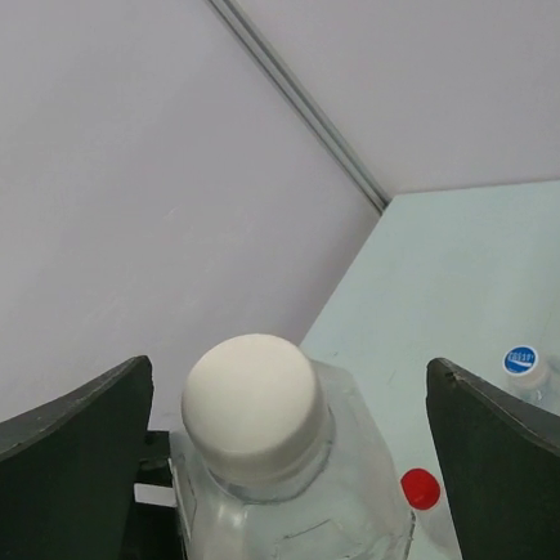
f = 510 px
Pushing the bottle at pixel (x=547, y=382) leftward: does that bring it nearer the image centre?
yes

Is the sign of range_to(the white cap at pixel (x=255, y=412)) minus range_to(the bottle at pixel (x=547, y=382)) positive or negative?
negative

Were the bottle at pixel (x=547, y=382) and the white cap at pixel (x=255, y=412) swapped, would the camera then see the white cap at pixel (x=255, y=412) to the left or right of the bottle at pixel (x=547, y=382)?
right

